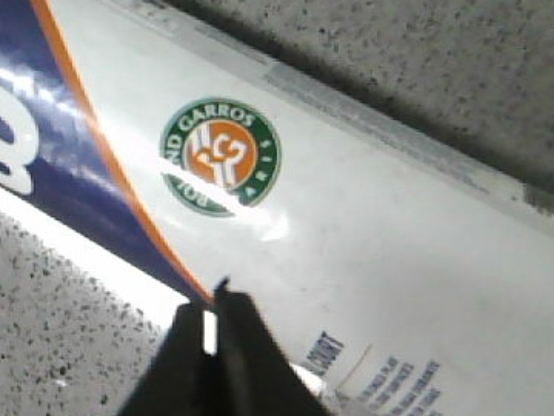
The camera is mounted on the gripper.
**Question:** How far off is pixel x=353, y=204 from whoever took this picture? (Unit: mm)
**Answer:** I'd say 187mm.

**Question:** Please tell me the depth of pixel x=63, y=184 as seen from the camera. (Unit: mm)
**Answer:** 193mm or so.

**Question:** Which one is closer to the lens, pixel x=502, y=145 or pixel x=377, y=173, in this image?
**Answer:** Closer: pixel x=377, y=173

